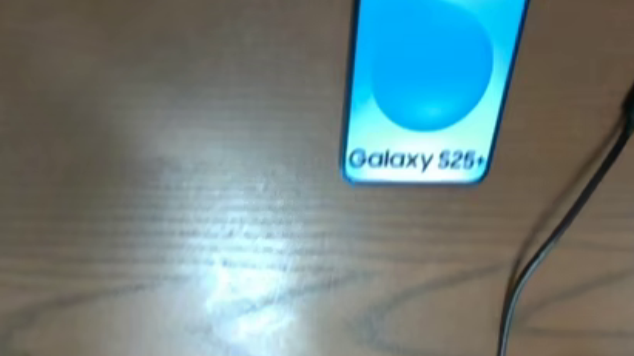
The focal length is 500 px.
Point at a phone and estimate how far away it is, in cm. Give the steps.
Location: (440, 8)
Edge pixels: (350, 62), (510, 77)
Size in the image = √((510 - 350)² + (77 - 62)²) = 161 px
Real size ≈ 7.4 cm
Depth = focal length · real size / size in the image = 500 · 7.4 / 161 = 23.0 cm
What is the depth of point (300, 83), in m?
0.226
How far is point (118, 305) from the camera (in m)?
0.273
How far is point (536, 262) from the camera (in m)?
0.289
